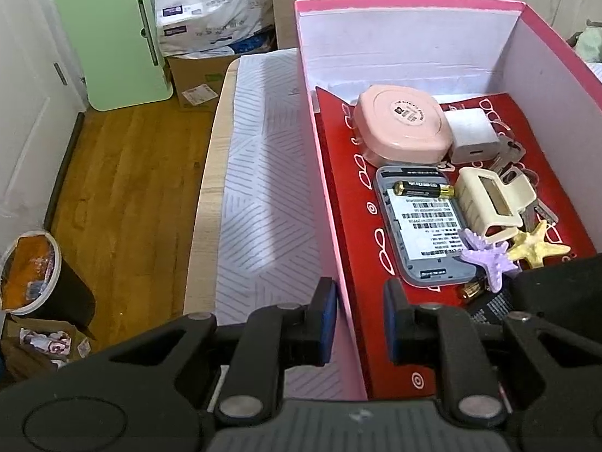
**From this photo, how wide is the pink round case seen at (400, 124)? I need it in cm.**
7.9 cm.

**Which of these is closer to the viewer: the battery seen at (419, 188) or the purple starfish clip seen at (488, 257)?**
The purple starfish clip.

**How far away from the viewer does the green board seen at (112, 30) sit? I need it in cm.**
117.2 cm.

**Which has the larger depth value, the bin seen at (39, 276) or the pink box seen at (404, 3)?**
The bin.

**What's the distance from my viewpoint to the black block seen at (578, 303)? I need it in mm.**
226 mm.

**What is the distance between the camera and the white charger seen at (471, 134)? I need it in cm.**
33.2 cm.

